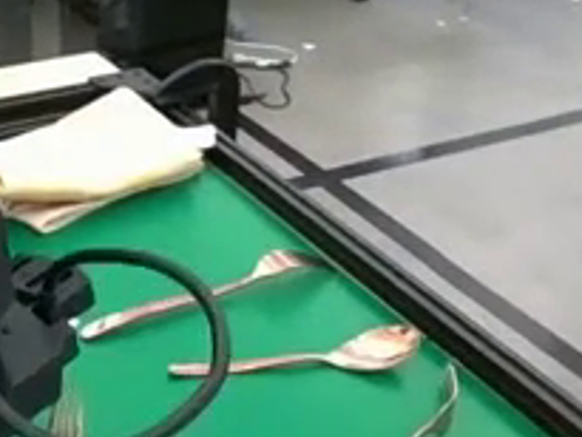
How long would a straight line from point (x=1, y=288) to point (x=427, y=429) be? (in cm)
31.9 centimeters or so.
Estimate depth: point (x=9, y=202). (in cm)
Looks like 68.5 centimeters.
Point (x=1, y=288) and point (x=427, y=429): which is further from the camera?
I think point (x=427, y=429).
Find the distance between point (x=569, y=285) and the camera. (in cm)
About 234.7 centimeters from the camera.
Estimate how far from the lens point (x=80, y=288) is. (in cm)
About 44.9 centimeters from the camera.
How long would a straight line from point (x=569, y=285) to point (x=80, y=288) be? (in cm)
Roughly 204.8 centimeters.
How far does point (x=259, y=270) lie from the point of view of this shot? (in cm)
67.3 centimeters.
Estimate the distance from the camera to point (x=285, y=248). (in cm)
Looks like 70.9 centimeters.
